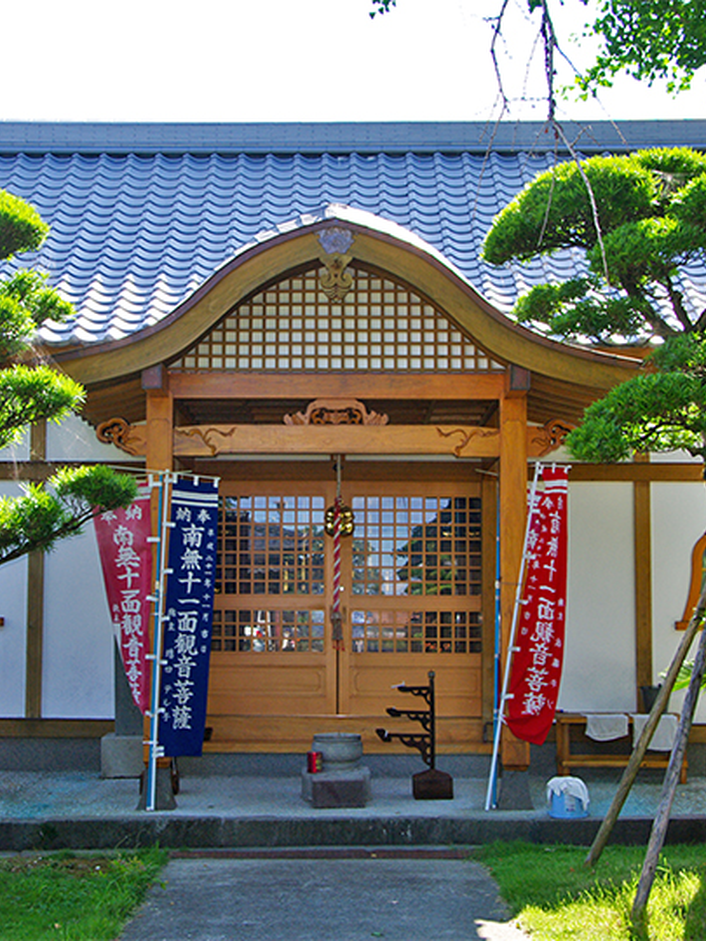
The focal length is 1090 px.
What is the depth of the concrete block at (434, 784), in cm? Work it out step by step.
Opposite edges: (411, 784), (452, 784)
Actual size: about 35.5 cm
Apparent size = 452 - 411 = 41 px
Distance from the camera = focal length * actual size / apparent size = 1090 * 35.5 / 41 = 943.8 cm
